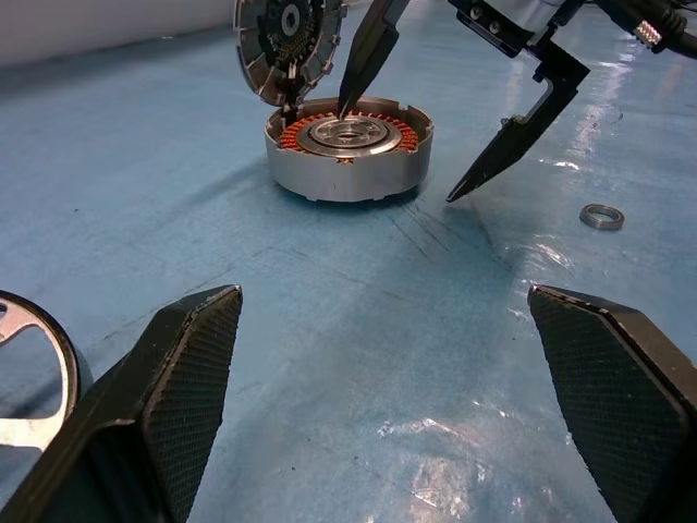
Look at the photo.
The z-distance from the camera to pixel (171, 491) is 66 mm.
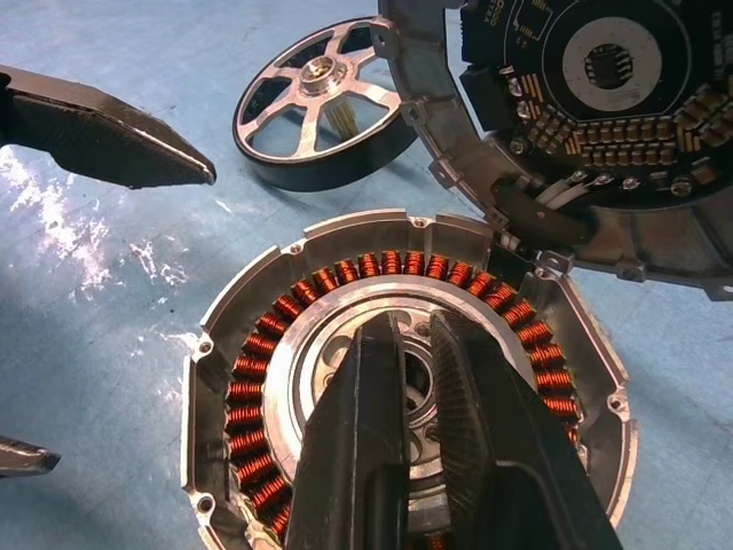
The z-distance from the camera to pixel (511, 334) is 109 mm.
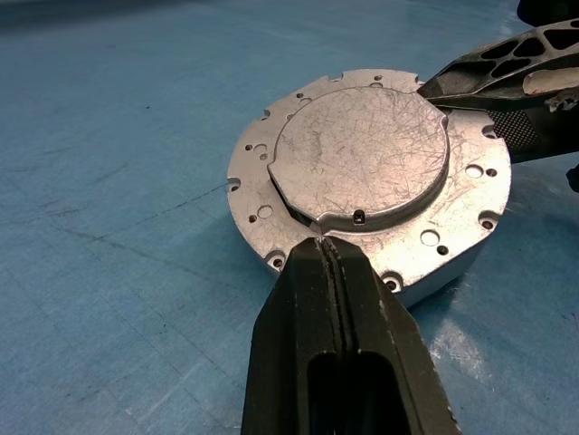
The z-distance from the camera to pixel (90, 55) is 294 mm.
